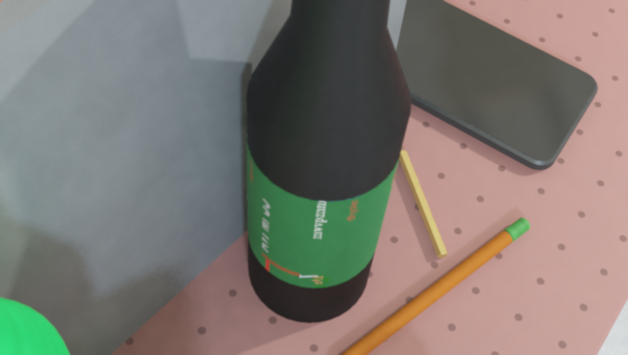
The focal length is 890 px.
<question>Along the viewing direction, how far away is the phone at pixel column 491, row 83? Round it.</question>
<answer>around 50 cm</answer>
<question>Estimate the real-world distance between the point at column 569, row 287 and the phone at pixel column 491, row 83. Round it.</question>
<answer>around 12 cm</answer>
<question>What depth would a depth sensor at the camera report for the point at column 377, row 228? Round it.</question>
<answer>around 37 cm</answer>
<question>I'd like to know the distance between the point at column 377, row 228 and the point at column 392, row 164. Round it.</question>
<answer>around 5 cm</answer>
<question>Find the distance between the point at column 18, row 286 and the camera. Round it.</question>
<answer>around 31 cm</answer>
